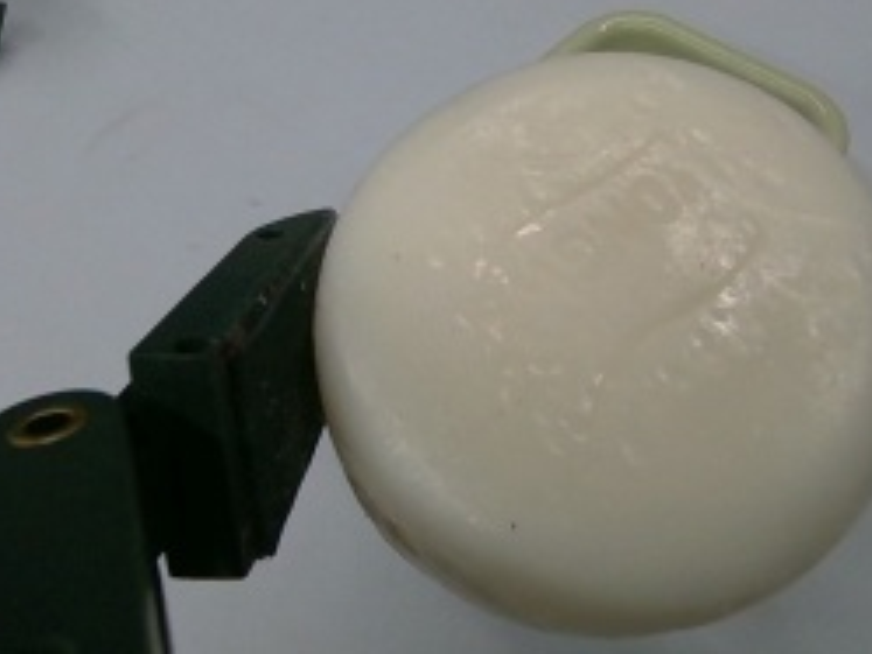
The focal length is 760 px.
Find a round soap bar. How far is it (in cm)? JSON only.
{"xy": [614, 330], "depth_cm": 7.3}
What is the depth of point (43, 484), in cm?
5.8
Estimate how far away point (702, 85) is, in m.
0.09
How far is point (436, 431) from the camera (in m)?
0.07
